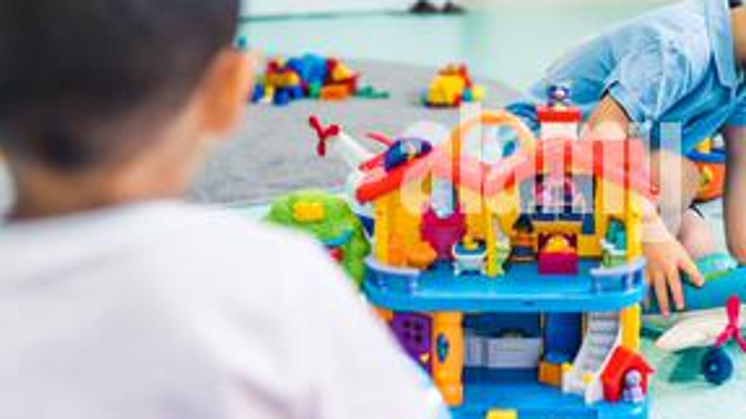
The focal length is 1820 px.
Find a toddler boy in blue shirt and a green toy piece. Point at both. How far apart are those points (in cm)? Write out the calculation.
Toddler boy in blue shirt: at (721, 89), depth ≈ 271.1 cm
Green toy piece: at (326, 227), depth ≈ 250.4 cm
Offset in the image plane ≈ 60.1 cm
Depth offset = 271.1 − 250.4 = 20.7 cm
Total distance = √(offset in the image plane² + depth offset²) = √(60.1² + 20.7²) = 63.6 cm
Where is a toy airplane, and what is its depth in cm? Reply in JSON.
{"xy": [742, 308], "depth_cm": 272.7}
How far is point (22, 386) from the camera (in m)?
1.516
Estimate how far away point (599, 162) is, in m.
2.384
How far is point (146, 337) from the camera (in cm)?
150.7
